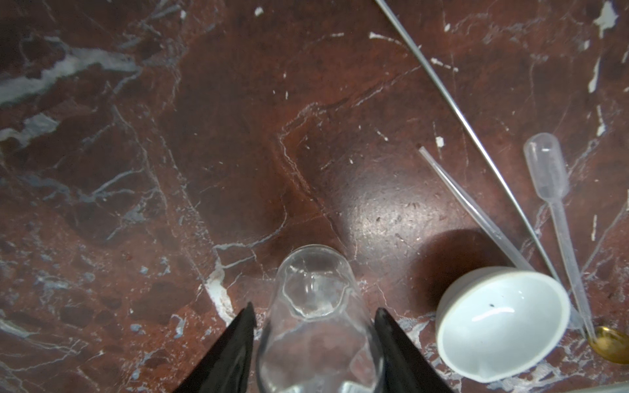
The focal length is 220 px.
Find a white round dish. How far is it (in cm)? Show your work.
Pixel: (500, 316)
Edge pixels: (436, 320), (565, 330)
Apparent size = √((565 - 436)² + (330 - 320)²) = 129 px
Real size ≈ 6.9 cm
Depth = focal length × real size / apparent size = 220 × 6.9 / 129 = 11.8 cm
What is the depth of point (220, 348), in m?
0.071
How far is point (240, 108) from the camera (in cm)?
10.1
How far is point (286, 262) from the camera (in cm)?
11.5
